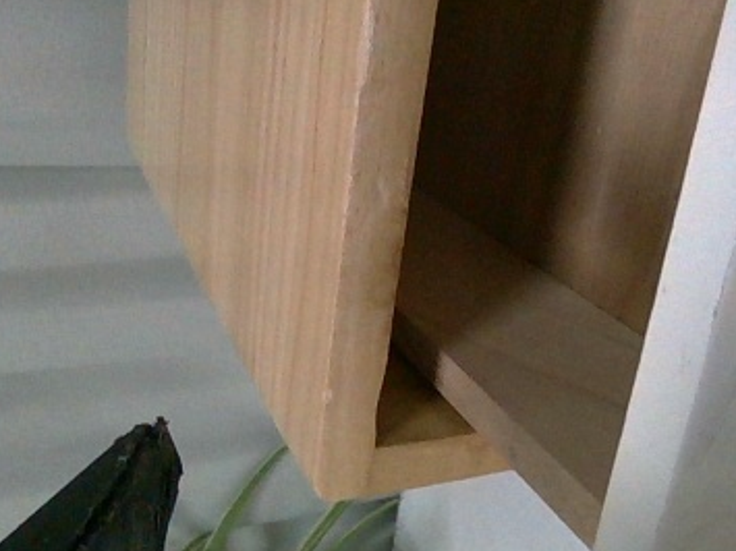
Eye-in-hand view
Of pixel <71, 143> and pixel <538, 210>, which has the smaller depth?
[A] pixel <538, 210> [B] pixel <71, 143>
[A] pixel <538, 210>

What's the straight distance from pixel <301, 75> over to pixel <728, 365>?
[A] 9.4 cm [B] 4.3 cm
[A] 9.4 cm

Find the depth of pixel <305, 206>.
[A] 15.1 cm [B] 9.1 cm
[A] 15.1 cm

